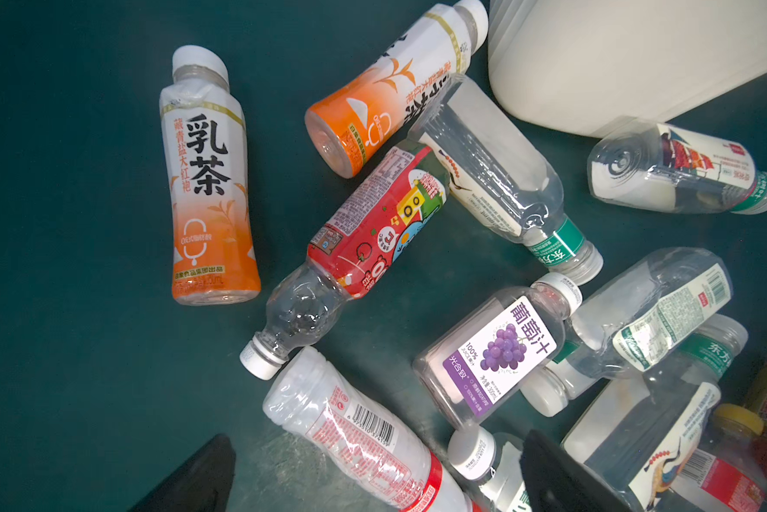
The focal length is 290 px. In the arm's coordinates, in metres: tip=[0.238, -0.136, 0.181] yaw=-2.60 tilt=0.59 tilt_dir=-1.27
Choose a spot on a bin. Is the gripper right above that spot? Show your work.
Bin: at (616, 60)
Where the gripper would land: (342, 355)
Error right in the picture ~ 0.199 m
Error up in the picture ~ 0.212 m
Picture right, in the arm's axes = (cos(yaw), sin(yaw)) = (cos(-2.60), sin(-2.60)) = (-0.857, -0.516)
Picture up, in the arm's axes = (-sin(yaw), cos(yaw)) = (0.516, -0.857)
Move = error right * picture right + error up * picture up = 0.199 * (-0.857, -0.516) + 0.212 * (0.516, -0.857) = (-0.061, -0.284) m
New position = tip + move = (0.238, -0.136) + (-0.061, -0.284) = (0.177, -0.420) m
Distance to move = sqrt((-0.061)**2 + (-0.284)**2) = 0.290 m
Lined up (within 0.02 m)? 0.290 >= 0.02, so no
